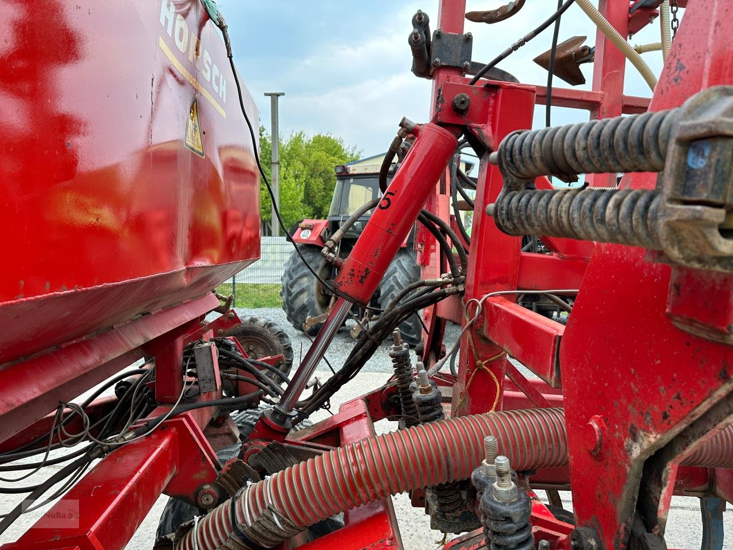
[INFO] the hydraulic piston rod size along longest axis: 3ft
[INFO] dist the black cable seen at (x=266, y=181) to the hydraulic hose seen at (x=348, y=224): 1ft
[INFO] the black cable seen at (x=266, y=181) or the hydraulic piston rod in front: The hydraulic piston rod
